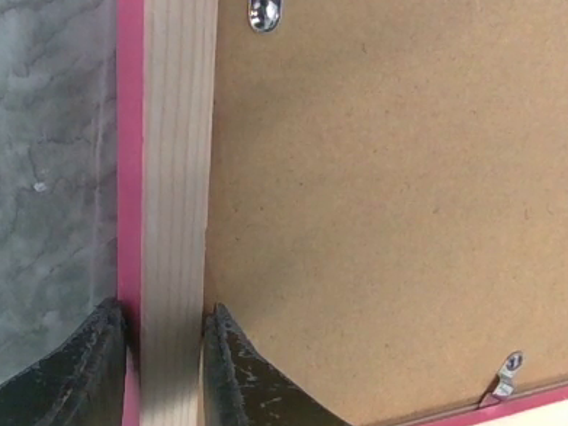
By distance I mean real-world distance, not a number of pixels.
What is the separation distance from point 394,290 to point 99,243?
8.3 cm

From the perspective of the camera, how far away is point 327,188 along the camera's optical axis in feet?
0.517

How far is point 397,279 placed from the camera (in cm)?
17.9

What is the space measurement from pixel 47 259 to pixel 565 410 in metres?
0.185

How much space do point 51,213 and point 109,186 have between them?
0.014 m

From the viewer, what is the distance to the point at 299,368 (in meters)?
0.172

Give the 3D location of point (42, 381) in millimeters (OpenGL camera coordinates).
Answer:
(-36, -25, -89)

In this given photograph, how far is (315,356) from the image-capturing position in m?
0.174

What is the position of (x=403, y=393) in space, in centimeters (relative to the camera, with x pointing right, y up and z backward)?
(3.5, -5.5, -19.5)

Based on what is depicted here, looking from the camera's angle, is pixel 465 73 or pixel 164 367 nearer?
pixel 164 367

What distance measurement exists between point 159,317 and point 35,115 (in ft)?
0.165

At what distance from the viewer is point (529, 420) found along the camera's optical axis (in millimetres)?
220

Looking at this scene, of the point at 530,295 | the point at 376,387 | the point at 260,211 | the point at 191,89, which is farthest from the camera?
the point at 530,295

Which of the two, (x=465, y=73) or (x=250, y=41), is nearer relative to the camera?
(x=250, y=41)

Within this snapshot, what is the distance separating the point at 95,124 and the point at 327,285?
7.3 centimetres

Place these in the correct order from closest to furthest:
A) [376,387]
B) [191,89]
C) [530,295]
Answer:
[191,89], [376,387], [530,295]

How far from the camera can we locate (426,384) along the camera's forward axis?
7.83 inches

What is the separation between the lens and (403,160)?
0.545ft

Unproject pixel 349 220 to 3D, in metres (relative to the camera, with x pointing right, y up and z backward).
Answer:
(0.016, -0.002, -0.164)

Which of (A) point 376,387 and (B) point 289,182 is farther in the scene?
(A) point 376,387

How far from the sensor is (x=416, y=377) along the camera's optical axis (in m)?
0.195

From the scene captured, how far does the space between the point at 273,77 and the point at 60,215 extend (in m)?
0.056

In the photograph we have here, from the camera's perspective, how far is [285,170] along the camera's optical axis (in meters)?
0.150
